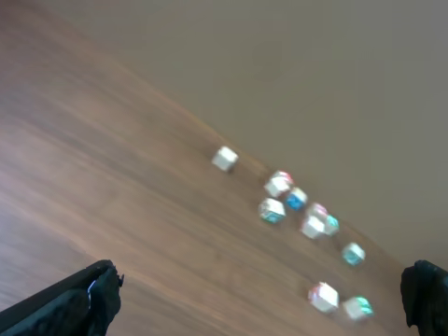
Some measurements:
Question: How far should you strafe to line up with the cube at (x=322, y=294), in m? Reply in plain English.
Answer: The horizontal offset in the image from the tool tip to the cube at (x=322, y=294) is 0.091 meters to the right.

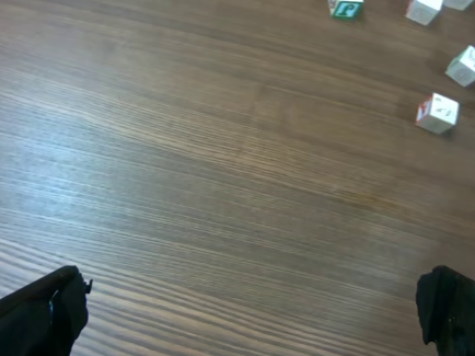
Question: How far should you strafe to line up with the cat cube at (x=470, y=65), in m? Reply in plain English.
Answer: The horizontal offset in the image from the tool tip to the cat cube at (x=470, y=65) is 0.247 meters to the right.

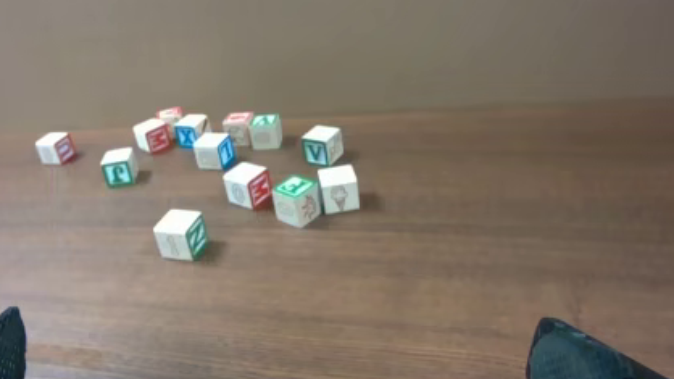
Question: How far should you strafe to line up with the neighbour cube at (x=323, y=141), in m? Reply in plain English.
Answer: The horizontal offset in the image from the tool tip to the neighbour cube at (x=323, y=141) is 0.042 meters to the right.

